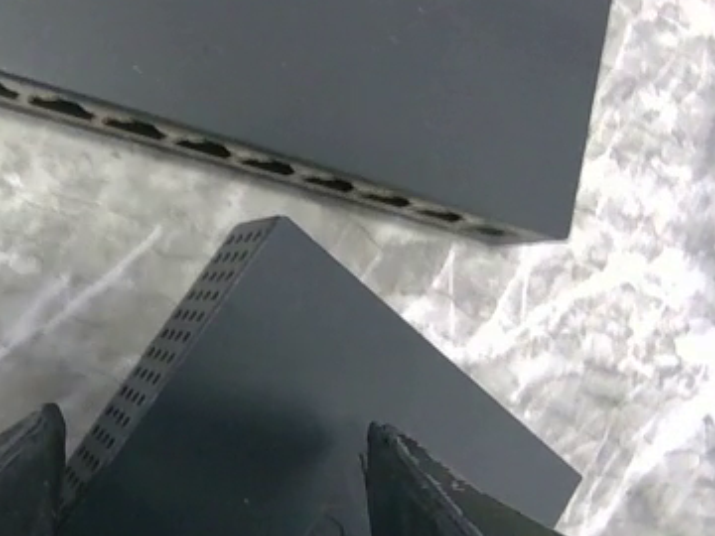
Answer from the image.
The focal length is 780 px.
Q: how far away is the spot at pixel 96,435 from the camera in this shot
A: 146 mm
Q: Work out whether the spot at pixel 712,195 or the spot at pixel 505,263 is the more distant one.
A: the spot at pixel 712,195
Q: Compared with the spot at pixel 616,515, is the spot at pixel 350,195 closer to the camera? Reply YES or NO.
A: YES
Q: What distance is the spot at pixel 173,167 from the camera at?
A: 169 mm
